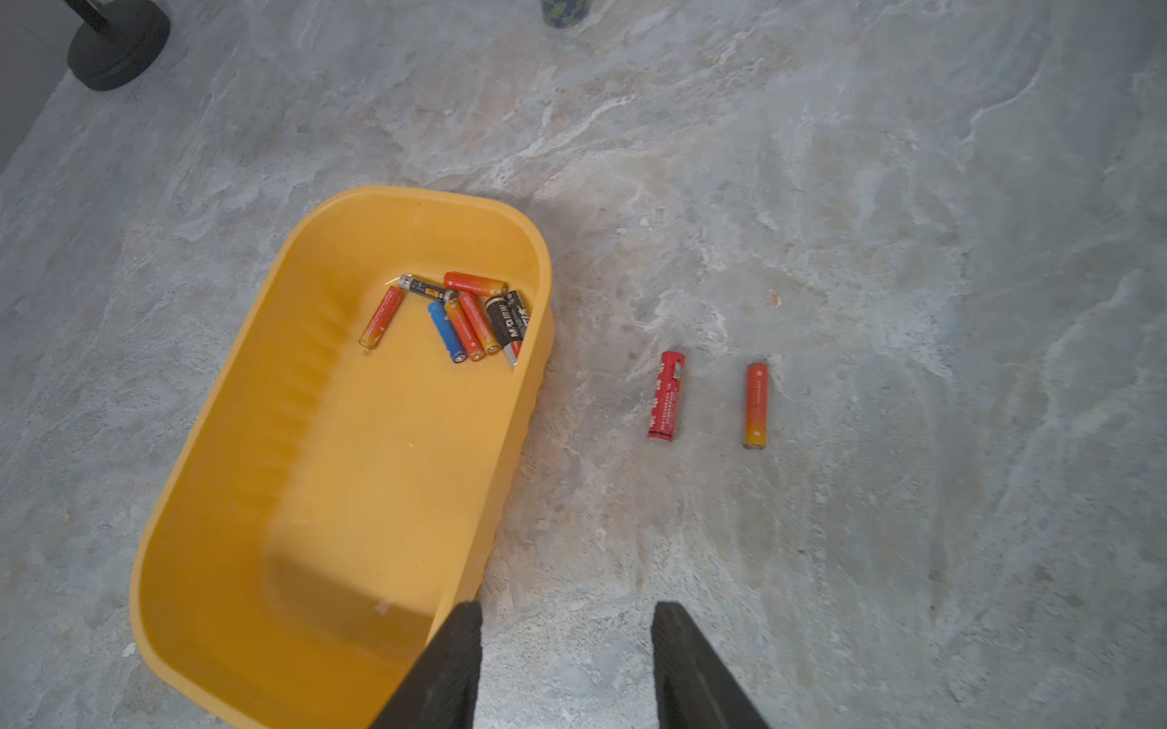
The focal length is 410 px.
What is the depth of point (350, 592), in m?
0.242
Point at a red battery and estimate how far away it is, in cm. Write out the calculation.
Position in the image: (667, 396)
Edges: (660, 439), (675, 352)
Size in pixels = √((675 − 660)² + (439 − 352)²) = 88 px
True size ≈ 4.7 cm
Distance from the camera = focal length × true size / size in pixels = 410 × 4.7 / 88 = 21.9 cm
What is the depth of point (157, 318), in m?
0.345
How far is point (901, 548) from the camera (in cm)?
19.9
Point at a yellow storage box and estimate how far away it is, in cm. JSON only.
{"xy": [354, 505], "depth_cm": 25.7}
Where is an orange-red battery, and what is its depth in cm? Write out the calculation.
Position in the image: (755, 405)
Edges: (755, 448), (758, 362)
Size in pixels = √((758 − 755)² + (448 − 362)²) = 86 px
True size ≈ 4.4 cm
Distance from the camera = focal length × true size / size in pixels = 410 × 4.4 / 86 = 21.0 cm
